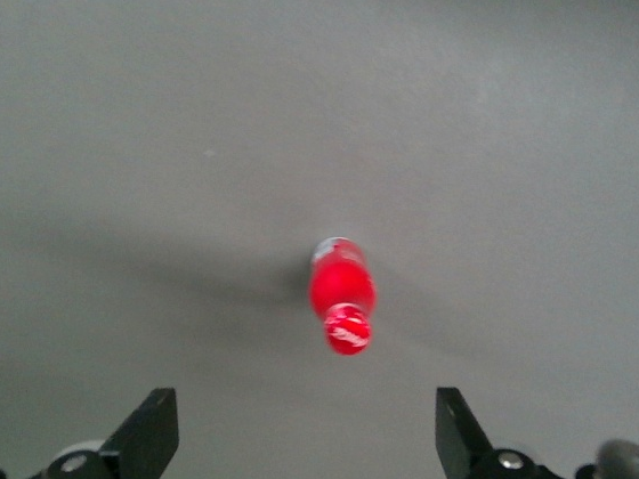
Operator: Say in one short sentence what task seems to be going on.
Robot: A gripper with its jaws open seems to be approaching a small red bottle to pick it up.
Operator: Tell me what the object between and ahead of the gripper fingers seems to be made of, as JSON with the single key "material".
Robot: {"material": "plastic"}
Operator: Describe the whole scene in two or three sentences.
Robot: A small red bottle with white lettering on its cap is on a plain grey surface near the middle of the view. Soft shadows spread out from it to either side. Two black gripper fingers show at the bottom left and bottom right edges.
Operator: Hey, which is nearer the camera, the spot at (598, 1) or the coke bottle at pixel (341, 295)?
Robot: The coke bottle at pixel (341, 295) is nearer the lens.
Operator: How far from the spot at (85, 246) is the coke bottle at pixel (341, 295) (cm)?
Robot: Just about 29.4 cm.
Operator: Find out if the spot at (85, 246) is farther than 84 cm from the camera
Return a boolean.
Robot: false
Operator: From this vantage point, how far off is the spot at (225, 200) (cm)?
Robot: Approximately 43.7 cm.
